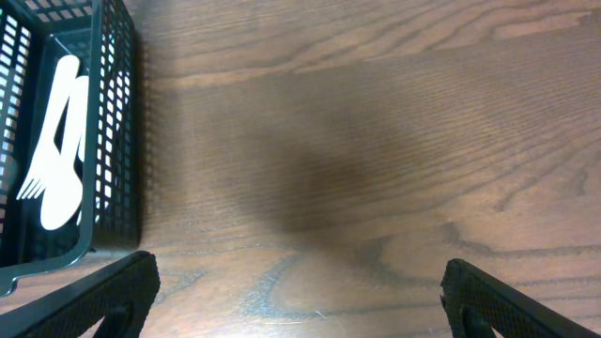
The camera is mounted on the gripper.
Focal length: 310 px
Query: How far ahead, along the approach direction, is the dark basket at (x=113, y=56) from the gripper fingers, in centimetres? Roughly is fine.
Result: Close to 21 centimetres.
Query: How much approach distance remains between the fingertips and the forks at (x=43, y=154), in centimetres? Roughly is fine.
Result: About 19 centimetres.
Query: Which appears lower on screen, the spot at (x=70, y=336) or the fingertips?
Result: The spot at (x=70, y=336) is lower in the picture.
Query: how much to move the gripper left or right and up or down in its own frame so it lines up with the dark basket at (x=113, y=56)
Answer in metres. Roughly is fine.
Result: To center the dark basket at (x=113, y=56) on the tool axis, the gripper moves 0.17 metres to the left and 0.05 metres up.
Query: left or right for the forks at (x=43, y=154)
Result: Left!
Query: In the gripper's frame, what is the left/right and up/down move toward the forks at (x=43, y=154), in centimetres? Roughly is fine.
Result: The sideways and vertical offset from the gripper's axis to the forks at (x=43, y=154) is 25 centimetres to the left and 4 centimetres down.
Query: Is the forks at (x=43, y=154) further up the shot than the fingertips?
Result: Yes.
